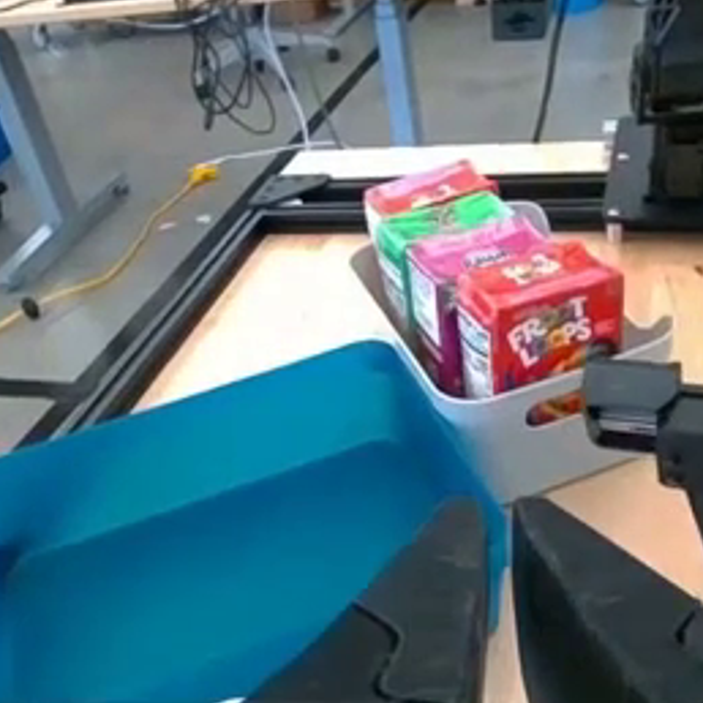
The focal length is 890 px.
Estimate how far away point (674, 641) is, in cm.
6.8
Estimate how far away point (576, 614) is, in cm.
7.5
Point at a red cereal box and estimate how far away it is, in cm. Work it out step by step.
Pixel: (540, 301)
Edge pixels: (461, 338), (621, 287)
Size in the image = sqrt((621 - 461)^2 + (338 - 287)^2) = 168 px
Actual size ≈ 8.3 cm
Distance from the camera = focal length * actual size / size in the image = 890 * 8.3 / 168 = 44.0 cm
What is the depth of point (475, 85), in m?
3.496
